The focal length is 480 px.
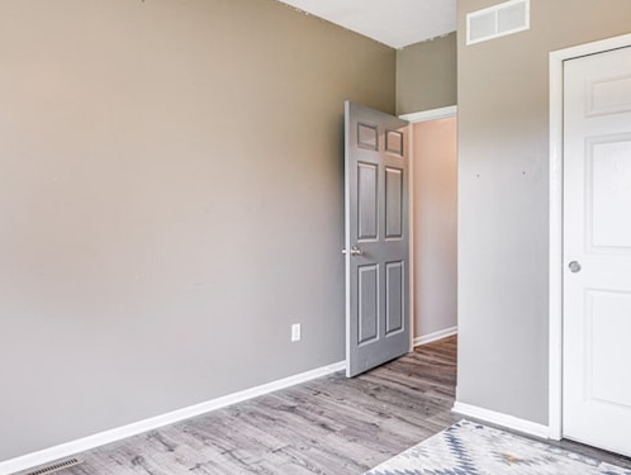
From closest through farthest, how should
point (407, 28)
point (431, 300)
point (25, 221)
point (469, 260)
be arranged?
point (25, 221) < point (469, 260) < point (407, 28) < point (431, 300)

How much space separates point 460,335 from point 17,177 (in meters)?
2.53

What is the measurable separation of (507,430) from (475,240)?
109 cm

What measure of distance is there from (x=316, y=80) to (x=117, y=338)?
2243 millimetres

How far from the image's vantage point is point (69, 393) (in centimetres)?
256

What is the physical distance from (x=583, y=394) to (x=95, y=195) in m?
2.76

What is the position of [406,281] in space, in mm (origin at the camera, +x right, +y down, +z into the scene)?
(796, 384, 4202)

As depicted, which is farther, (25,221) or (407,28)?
(407,28)

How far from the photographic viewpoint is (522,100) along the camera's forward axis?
104 inches

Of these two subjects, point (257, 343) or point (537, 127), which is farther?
point (257, 343)

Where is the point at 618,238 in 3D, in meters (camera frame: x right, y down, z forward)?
(1.53, 0.01, 2.34)

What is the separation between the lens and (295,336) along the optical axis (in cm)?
358

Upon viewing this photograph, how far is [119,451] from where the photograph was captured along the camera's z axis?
259cm

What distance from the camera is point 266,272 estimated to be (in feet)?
11.1

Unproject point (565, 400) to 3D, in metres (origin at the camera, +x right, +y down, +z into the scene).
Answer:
(1.35, 0.88, 2.55)

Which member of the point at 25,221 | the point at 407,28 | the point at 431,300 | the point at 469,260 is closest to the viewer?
the point at 25,221

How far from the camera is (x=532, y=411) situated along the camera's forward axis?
2.65 meters

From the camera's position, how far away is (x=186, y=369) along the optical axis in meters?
3.00

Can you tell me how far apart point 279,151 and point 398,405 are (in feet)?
6.18

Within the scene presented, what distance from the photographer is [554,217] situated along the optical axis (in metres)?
2.53

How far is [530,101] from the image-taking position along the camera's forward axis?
2605 mm

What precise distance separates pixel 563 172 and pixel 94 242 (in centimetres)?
250

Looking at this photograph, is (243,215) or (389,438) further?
(243,215)
